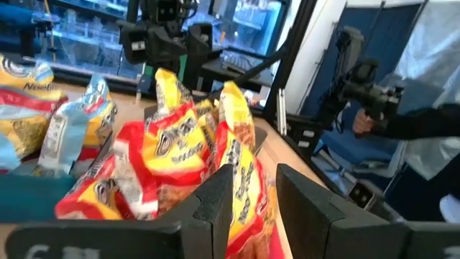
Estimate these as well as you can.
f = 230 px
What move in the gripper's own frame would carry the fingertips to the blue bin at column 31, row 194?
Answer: 7.8 inches to the left, 2.9 inches down, 3.4 inches forward
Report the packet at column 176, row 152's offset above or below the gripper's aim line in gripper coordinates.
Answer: 1.2 inches down
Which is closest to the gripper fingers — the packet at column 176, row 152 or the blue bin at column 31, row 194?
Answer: packet
